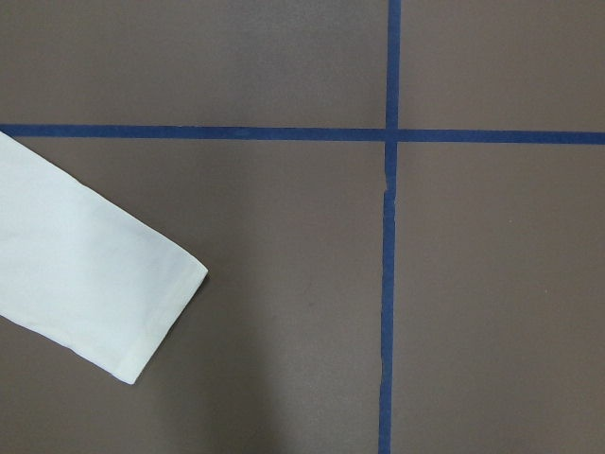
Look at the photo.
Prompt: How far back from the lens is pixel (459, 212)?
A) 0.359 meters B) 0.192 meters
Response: A) 0.359 meters

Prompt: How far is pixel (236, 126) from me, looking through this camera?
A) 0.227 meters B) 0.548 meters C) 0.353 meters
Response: C) 0.353 meters

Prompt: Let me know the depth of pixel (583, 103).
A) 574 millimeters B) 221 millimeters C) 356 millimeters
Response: C) 356 millimeters

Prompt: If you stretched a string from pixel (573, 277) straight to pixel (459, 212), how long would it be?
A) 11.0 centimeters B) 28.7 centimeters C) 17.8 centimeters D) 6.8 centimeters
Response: A) 11.0 centimeters

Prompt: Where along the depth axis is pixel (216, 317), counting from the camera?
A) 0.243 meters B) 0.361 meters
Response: B) 0.361 meters

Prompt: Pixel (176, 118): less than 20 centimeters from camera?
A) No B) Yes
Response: A) No

